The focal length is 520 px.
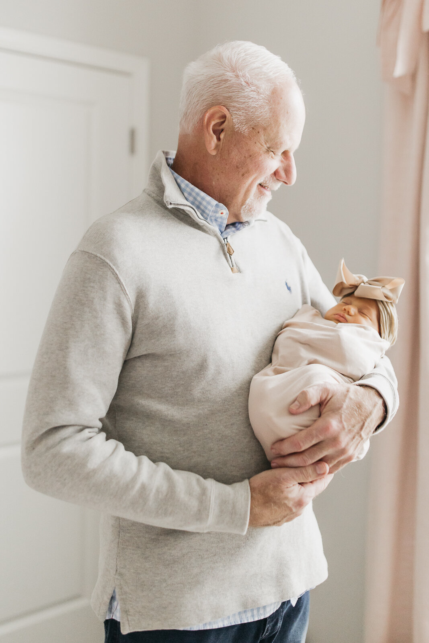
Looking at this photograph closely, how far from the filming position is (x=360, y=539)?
1813 millimetres

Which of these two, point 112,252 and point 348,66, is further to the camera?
point 348,66

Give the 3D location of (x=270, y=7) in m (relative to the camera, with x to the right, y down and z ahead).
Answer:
(0.23, -1.28, 2.11)

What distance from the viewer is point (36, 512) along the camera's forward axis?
2.15 metres

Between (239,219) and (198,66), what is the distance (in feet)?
1.08

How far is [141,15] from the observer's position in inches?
90.2

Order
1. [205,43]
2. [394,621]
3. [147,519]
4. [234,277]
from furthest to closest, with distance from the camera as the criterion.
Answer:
[205,43] > [394,621] > [234,277] > [147,519]

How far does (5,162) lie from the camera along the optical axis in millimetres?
2006

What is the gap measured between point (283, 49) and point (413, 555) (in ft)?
6.20

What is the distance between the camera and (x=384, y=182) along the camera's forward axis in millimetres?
1582

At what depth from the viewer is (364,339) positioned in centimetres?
106

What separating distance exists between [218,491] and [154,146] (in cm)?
192

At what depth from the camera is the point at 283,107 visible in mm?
1046

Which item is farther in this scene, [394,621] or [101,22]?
[101,22]

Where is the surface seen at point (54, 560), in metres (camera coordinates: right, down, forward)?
(-0.68, 1.02, 2.19)

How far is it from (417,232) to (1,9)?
173 centimetres

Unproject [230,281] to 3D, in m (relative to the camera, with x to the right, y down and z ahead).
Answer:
(0.03, -0.08, 1.05)

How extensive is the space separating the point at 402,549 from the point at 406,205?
105 cm

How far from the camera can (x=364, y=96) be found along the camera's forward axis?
177 cm

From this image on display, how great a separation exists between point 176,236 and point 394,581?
1290 mm

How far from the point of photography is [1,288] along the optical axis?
2.03 metres

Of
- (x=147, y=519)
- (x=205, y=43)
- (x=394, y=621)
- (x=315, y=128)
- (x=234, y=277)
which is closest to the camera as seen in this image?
(x=147, y=519)
